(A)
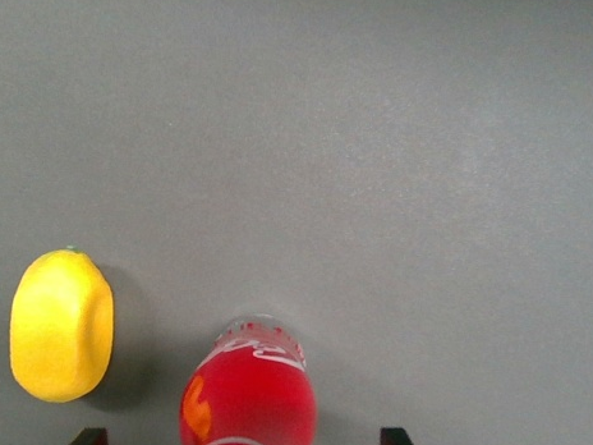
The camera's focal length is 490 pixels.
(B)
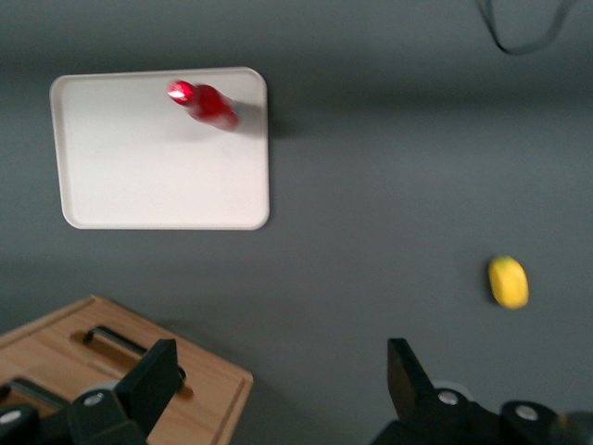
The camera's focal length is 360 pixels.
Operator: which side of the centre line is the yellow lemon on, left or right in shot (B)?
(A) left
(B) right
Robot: B
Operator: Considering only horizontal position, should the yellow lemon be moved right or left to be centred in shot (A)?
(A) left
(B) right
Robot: B
